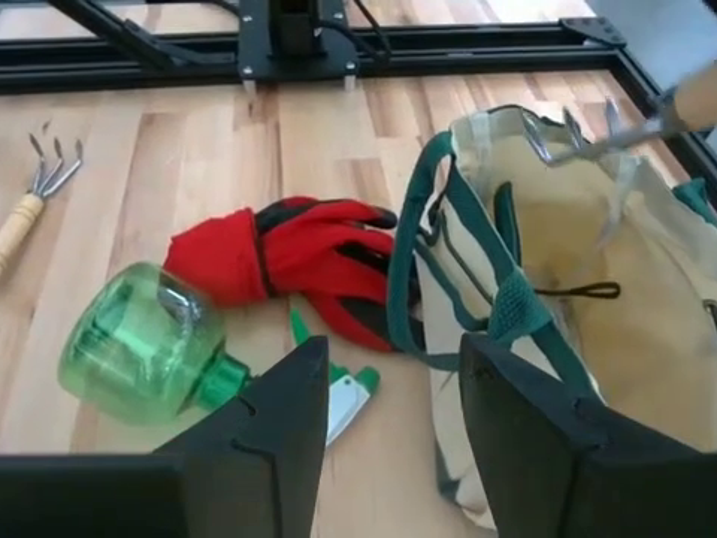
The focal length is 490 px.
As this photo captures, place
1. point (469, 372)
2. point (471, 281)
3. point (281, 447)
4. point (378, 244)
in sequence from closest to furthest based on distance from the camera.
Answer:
point (281, 447) < point (469, 372) < point (471, 281) < point (378, 244)

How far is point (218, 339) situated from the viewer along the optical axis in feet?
0.938

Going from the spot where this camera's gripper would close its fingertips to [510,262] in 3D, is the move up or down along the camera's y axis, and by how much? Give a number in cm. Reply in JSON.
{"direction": "up", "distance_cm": 2.2}

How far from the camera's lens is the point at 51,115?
475mm

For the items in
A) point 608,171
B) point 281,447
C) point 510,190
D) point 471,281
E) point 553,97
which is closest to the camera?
point 281,447

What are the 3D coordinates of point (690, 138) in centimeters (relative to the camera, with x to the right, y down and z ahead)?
(32.2, -12.6, 47.2)

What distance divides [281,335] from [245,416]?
0.915ft

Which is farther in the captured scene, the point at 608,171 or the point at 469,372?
the point at 608,171

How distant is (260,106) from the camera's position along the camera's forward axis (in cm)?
49.9

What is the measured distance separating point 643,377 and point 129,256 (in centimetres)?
36.2

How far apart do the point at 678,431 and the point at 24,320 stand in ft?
1.348

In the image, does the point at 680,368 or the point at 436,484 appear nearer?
the point at 680,368

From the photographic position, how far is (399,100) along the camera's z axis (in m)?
0.515

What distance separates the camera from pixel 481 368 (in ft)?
0.297

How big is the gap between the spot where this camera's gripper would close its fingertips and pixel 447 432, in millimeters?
193

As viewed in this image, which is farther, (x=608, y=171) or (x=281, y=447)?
(x=608, y=171)

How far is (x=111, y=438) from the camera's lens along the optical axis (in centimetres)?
29.4

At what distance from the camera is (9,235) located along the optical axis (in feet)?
1.217

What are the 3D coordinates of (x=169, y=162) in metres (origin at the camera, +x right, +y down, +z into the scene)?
(-0.174, -0.098, 0.443)

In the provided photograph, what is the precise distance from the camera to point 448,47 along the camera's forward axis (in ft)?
1.874

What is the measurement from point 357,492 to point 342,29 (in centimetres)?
45.5

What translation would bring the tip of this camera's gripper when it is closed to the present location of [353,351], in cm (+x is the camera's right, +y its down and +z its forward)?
(-1.3, 3.8, 22.7)

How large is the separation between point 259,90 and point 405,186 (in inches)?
7.94

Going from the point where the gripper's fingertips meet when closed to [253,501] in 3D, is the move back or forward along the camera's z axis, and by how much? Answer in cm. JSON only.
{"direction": "back", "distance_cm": 5.9}

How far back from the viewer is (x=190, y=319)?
27.7cm

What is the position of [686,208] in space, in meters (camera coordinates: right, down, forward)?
(0.159, -0.029, 0.236)

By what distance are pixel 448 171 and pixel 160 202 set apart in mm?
268
